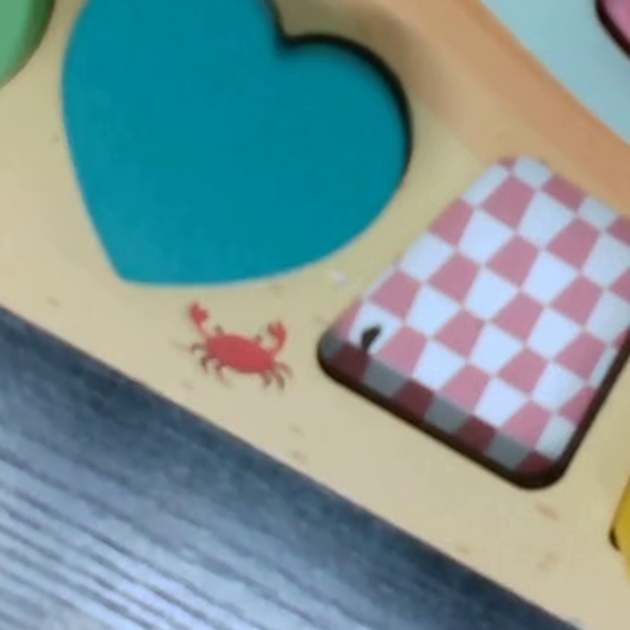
Question: Suppose the checkered square hollow is dragged straight away from the heart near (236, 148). Which way does it move in the camera's view, right or left?
Answer: Right.

Question: To bring the checkered square hollow into the middle of the view after focusing on the heart, should I tell the operator to pan right or left?
Answer: Right.

Question: When a scanner sweeps this picture from top to bottom, does it reach the heart later than the checkered square hollow?
Answer: No.

